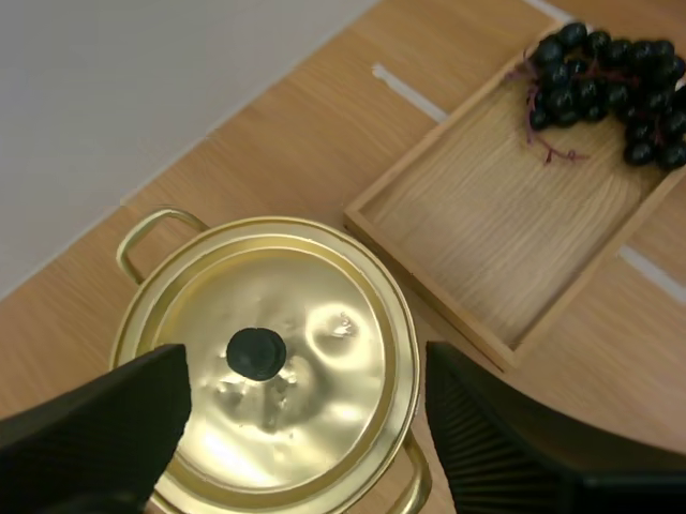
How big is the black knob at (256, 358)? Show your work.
Physical span ≈ 2.7 cm
Endpoints: (256, 328), (256, 381)
Span in pixels = 381 - 328 = 53 px
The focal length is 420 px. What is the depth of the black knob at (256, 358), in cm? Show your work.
Distance = focal length × physical span / span in pixels = 420 × 2.7 / 53 = 21.4 cm
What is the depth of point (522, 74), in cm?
35.0
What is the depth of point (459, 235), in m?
0.31
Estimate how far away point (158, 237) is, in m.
0.33
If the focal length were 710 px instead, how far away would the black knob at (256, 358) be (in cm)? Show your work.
Distance = focal length × physical span / span in pixels = 710 × 2.7 / 53 = 36.2 cm
